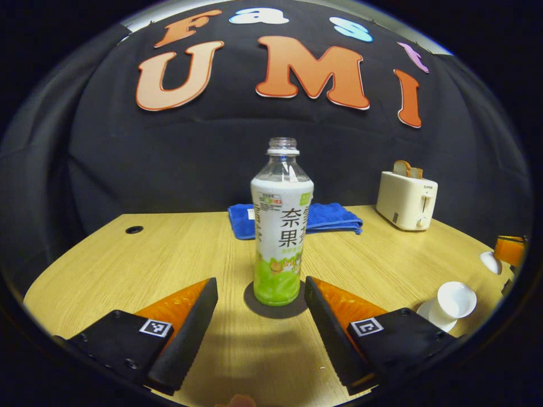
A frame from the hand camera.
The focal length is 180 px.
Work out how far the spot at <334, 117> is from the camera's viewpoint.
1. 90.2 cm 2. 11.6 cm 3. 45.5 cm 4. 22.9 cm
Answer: 3. 45.5 cm
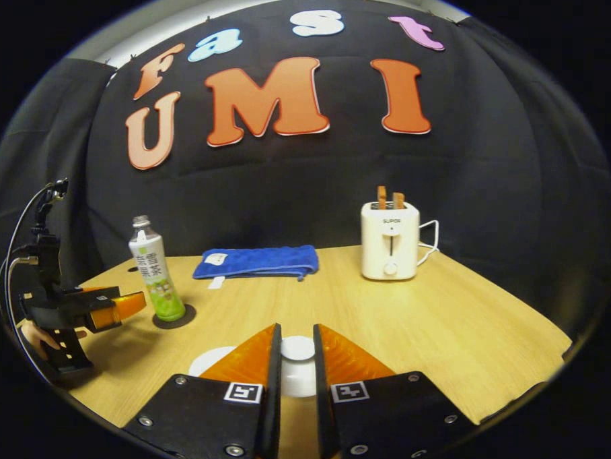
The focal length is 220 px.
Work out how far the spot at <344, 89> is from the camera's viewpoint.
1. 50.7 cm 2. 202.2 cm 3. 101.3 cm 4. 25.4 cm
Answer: 1. 50.7 cm
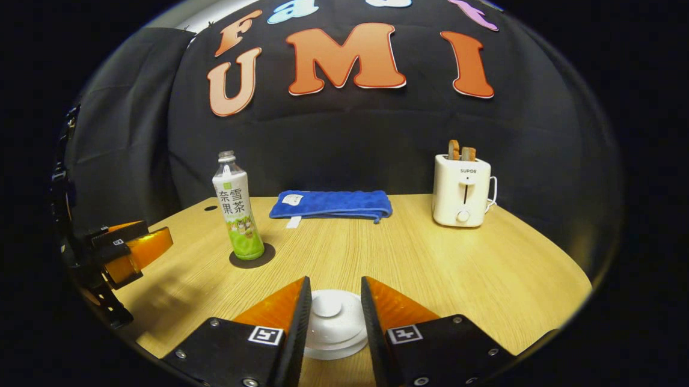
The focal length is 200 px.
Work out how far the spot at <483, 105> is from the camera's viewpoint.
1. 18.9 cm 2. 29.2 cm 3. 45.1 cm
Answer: 3. 45.1 cm
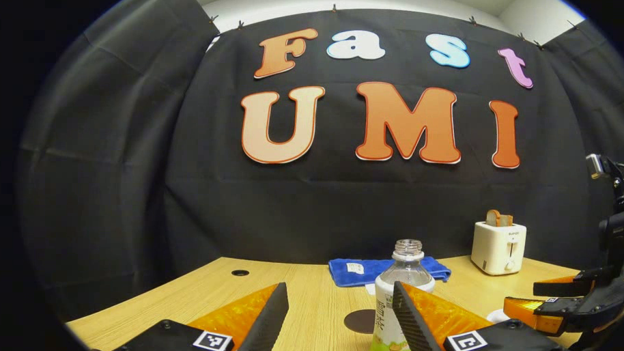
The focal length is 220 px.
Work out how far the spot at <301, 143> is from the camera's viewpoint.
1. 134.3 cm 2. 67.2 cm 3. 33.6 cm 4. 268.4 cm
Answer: 2. 67.2 cm
